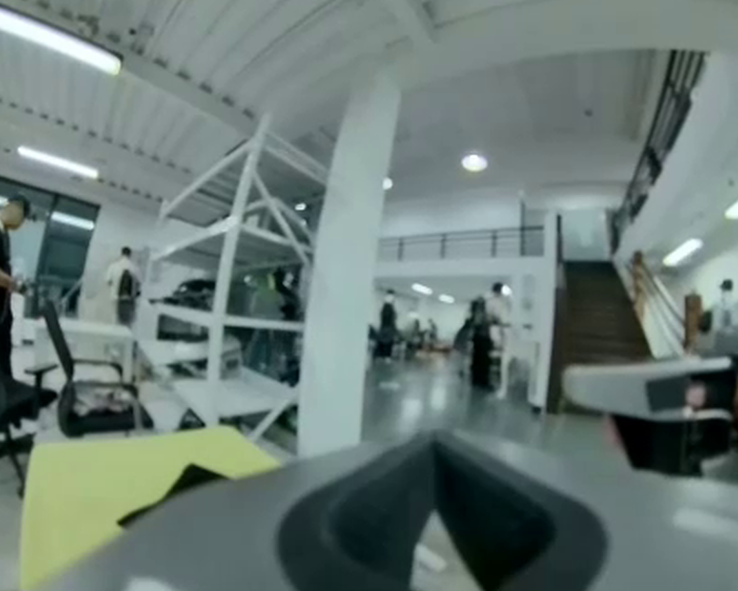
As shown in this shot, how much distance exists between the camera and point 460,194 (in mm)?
7375

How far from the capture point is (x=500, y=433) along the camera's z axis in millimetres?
1906

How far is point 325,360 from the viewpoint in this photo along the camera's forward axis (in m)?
1.329

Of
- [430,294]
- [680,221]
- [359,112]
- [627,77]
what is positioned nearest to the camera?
[359,112]

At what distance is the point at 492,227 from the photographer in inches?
266.82

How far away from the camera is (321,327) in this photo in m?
1.373

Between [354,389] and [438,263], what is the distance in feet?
20.847

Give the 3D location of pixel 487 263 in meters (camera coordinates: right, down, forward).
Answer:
(3.009, -0.837, 6.553)

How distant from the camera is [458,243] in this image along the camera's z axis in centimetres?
723.2

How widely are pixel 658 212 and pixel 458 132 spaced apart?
4.772 m

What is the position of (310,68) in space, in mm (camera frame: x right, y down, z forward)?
(-528, -1750, 1819)

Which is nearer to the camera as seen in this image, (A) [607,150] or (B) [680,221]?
(B) [680,221]

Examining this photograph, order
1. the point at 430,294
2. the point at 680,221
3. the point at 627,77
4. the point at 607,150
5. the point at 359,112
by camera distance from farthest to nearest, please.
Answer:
1. the point at 430,294
2. the point at 607,150
3. the point at 627,77
4. the point at 680,221
5. the point at 359,112

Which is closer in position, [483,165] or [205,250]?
[205,250]

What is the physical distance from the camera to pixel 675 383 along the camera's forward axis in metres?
0.082

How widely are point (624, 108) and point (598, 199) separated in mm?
2310

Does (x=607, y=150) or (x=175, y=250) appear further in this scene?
(x=607, y=150)

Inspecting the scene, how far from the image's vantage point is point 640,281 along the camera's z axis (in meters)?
3.009

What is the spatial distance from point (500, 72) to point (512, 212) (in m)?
3.694

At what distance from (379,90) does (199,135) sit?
2496 millimetres

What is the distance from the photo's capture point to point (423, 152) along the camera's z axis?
22.000 ft

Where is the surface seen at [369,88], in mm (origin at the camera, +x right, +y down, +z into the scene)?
(-50, -1291, 1502)

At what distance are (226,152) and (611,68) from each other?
620.0 cm
